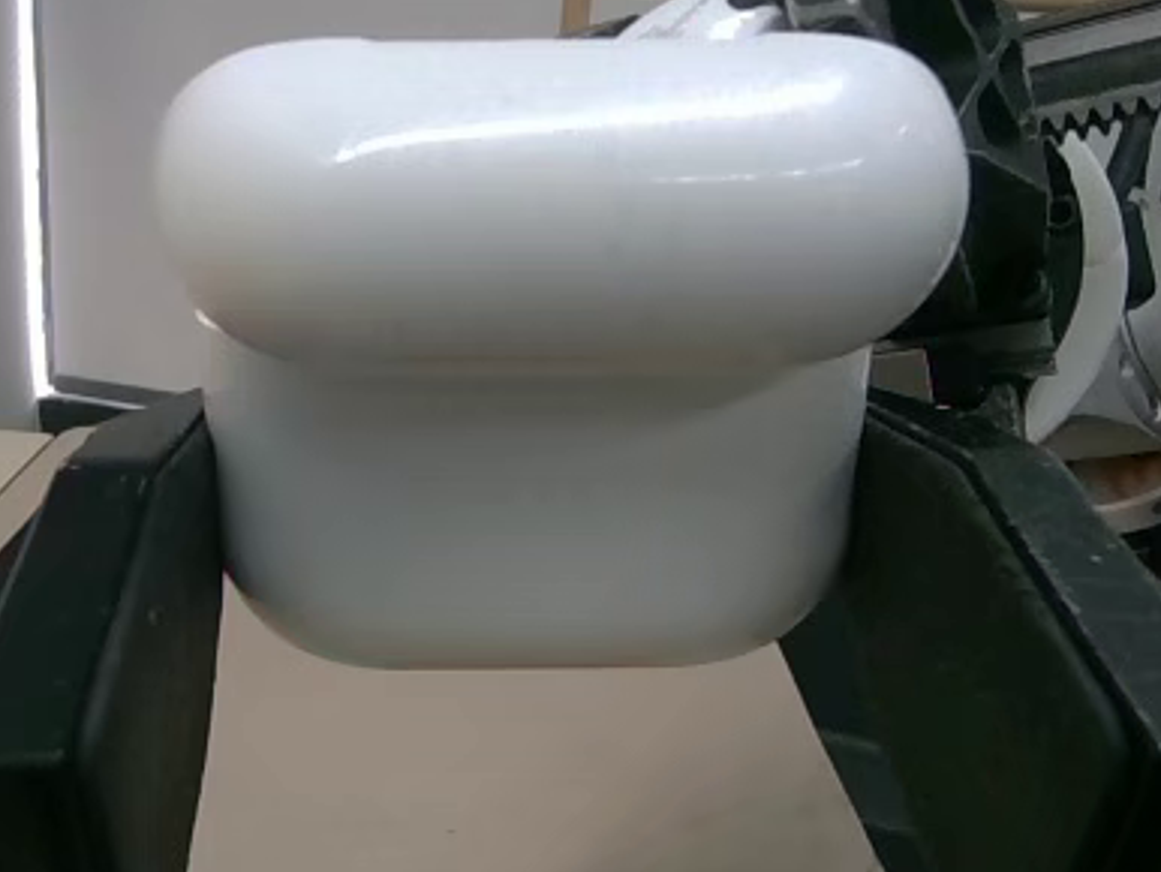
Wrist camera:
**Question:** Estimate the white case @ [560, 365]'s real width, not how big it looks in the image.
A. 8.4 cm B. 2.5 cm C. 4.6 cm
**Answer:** C.

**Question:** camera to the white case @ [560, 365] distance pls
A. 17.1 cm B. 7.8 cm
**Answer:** B.

